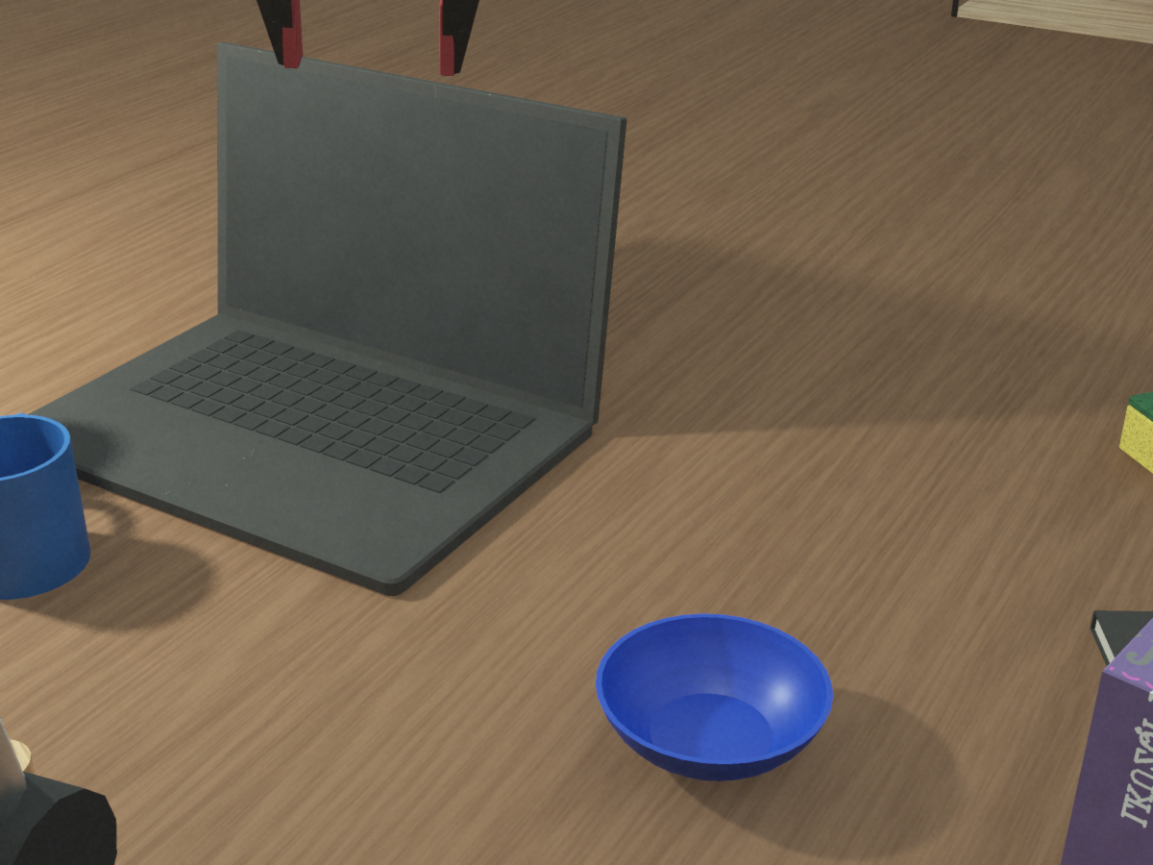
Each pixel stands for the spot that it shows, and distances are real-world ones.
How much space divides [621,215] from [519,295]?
38.2 centimetres

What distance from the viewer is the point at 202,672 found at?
817 millimetres

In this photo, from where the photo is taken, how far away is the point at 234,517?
0.928m

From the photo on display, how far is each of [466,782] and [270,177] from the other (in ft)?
1.772

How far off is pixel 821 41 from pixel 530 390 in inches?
40.27

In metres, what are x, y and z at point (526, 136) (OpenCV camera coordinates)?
(-0.033, -0.191, 0.995)

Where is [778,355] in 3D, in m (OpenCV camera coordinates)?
(0.151, -0.058, 1.148)

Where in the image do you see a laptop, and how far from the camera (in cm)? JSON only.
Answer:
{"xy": [373, 320], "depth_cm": 110.4}

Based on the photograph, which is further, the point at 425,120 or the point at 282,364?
the point at 282,364

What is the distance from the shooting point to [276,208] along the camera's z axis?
112.0cm

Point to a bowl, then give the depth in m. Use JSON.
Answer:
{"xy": [714, 695], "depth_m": 0.796}

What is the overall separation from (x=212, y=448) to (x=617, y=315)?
0.354 metres

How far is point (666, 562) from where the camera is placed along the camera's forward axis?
35.77 inches

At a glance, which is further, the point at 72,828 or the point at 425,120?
the point at 425,120

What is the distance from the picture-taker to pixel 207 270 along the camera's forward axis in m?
1.281

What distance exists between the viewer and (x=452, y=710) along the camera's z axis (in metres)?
0.791

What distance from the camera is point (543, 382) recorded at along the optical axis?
104.3 centimetres

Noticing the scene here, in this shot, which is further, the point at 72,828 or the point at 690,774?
the point at 690,774

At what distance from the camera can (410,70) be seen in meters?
1.788
